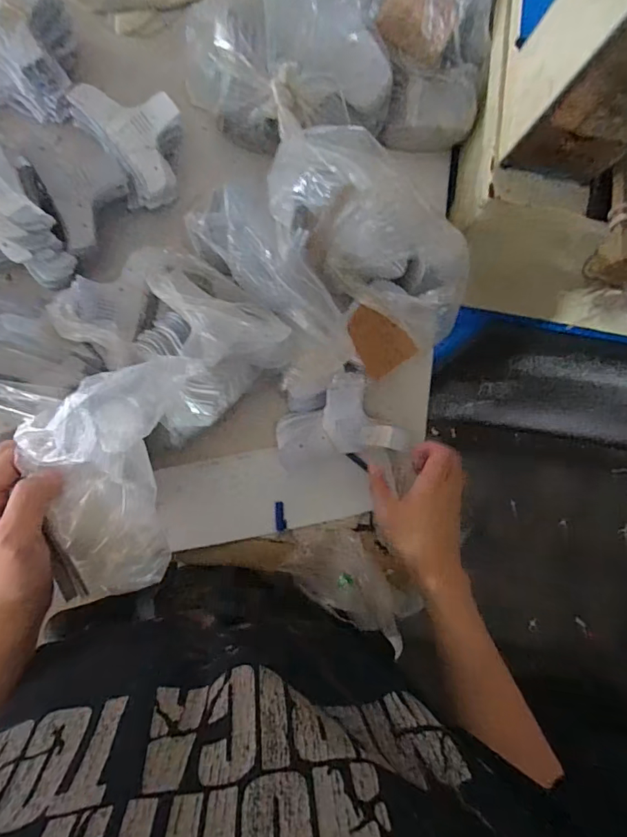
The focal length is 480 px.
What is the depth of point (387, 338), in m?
0.56
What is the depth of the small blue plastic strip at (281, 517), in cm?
56.7
